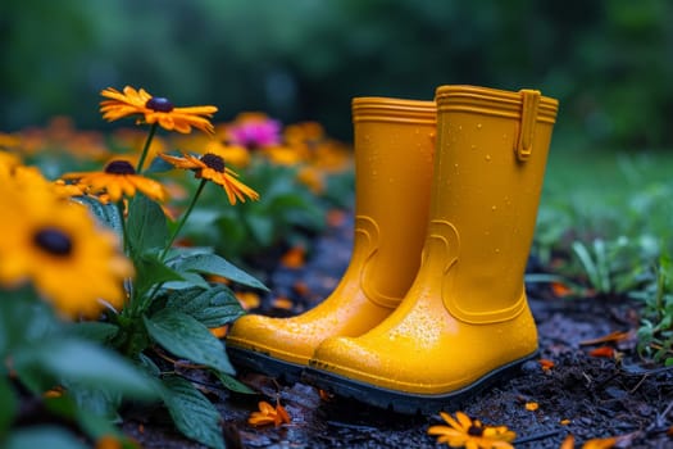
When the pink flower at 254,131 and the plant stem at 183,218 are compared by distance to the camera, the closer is the plant stem.
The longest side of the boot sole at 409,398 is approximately 17 cm.
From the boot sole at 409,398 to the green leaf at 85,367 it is 29 cm.
